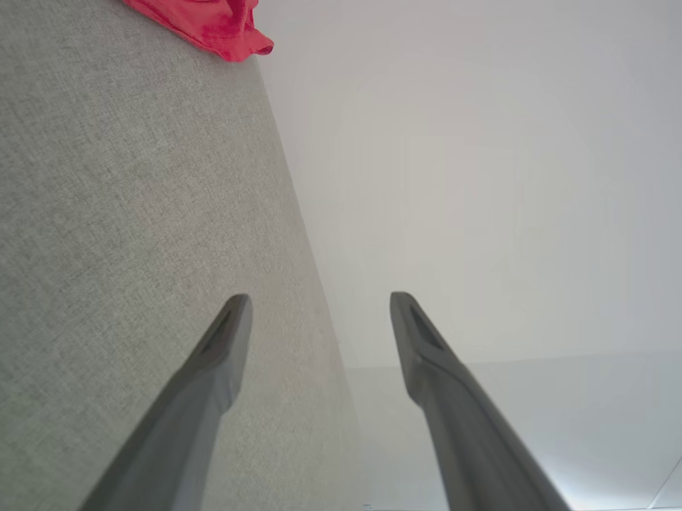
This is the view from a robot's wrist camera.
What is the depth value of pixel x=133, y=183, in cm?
Looks like 15.9 cm.
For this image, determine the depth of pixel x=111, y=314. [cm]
Around 14.4 cm.
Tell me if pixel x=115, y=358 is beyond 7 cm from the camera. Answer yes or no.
yes
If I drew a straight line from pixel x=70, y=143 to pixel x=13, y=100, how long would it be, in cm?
The distance is about 2.3 cm.
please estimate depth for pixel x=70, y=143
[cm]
I'd estimate 13.0 cm.
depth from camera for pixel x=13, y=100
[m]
Maybe 0.111 m.
